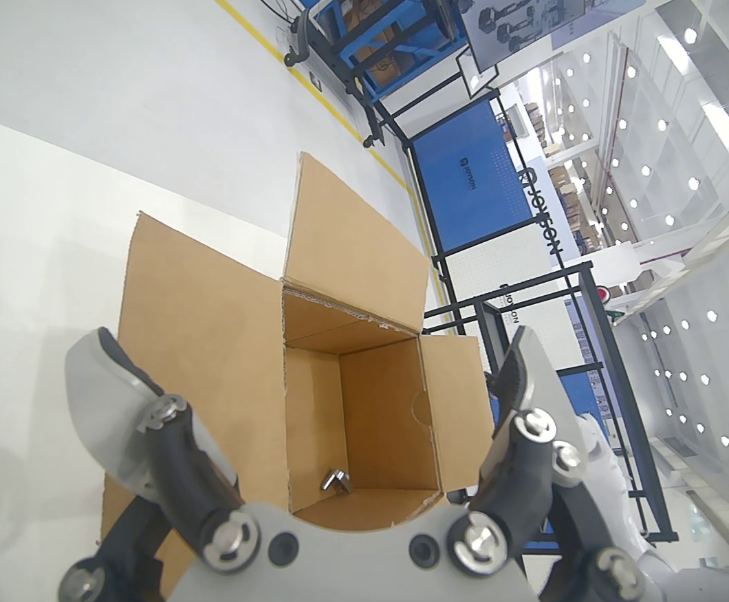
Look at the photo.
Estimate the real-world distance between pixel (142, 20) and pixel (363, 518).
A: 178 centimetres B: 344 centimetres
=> A
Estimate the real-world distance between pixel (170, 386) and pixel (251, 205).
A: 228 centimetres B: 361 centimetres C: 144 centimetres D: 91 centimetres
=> C
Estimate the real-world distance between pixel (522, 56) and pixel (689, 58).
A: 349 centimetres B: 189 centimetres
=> B
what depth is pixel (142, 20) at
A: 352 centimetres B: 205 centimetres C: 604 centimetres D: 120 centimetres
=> D
